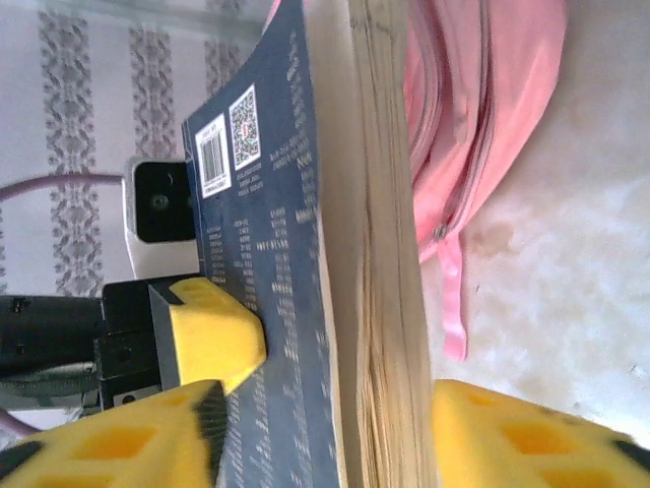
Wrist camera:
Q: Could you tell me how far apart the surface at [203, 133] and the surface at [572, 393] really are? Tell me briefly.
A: approx 28.8 cm
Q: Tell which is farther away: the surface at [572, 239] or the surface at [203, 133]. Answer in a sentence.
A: My answer is the surface at [572, 239].
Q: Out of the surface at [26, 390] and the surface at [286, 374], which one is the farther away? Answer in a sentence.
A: The surface at [26, 390] is the farther one.
